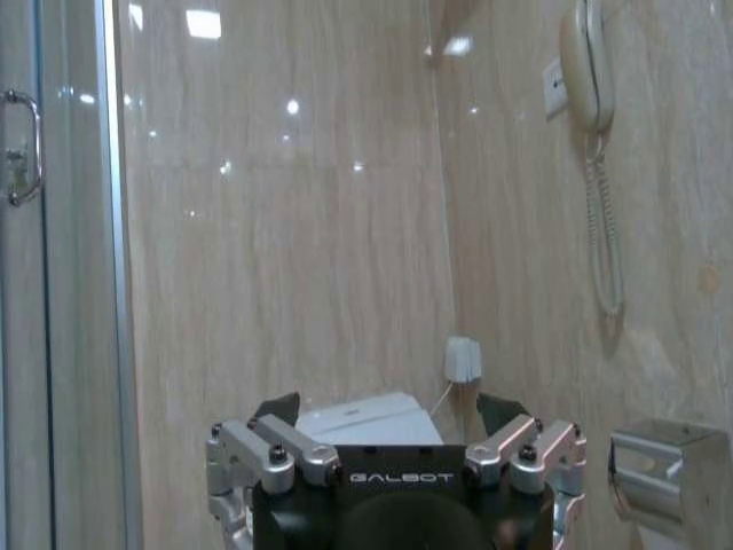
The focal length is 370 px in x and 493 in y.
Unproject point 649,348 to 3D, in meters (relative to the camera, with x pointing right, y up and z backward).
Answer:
(0.471, -0.085, -0.619)

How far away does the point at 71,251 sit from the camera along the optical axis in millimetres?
806

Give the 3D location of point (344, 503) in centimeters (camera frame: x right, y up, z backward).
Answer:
(-0.8, -4.9, -11.0)

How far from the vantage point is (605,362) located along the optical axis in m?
0.691

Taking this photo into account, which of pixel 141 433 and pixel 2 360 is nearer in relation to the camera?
pixel 2 360

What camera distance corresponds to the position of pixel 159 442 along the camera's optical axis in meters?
0.942

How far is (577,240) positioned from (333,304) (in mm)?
628

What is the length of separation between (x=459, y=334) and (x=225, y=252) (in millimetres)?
704

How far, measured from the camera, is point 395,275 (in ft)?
3.691

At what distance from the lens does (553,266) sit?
0.814m

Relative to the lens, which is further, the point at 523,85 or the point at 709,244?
the point at 523,85

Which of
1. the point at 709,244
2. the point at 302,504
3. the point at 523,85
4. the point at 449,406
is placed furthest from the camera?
the point at 449,406

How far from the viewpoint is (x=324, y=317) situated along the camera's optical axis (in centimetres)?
106.8

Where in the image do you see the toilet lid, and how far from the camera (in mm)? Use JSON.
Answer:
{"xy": [367, 418], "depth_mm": 894}

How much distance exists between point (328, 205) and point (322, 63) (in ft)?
1.044

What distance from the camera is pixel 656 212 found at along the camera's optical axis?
2.004 feet

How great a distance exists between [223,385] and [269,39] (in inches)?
29.03

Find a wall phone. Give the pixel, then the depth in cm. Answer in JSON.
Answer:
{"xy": [585, 69], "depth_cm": 70.6}

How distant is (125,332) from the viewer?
3.093 feet
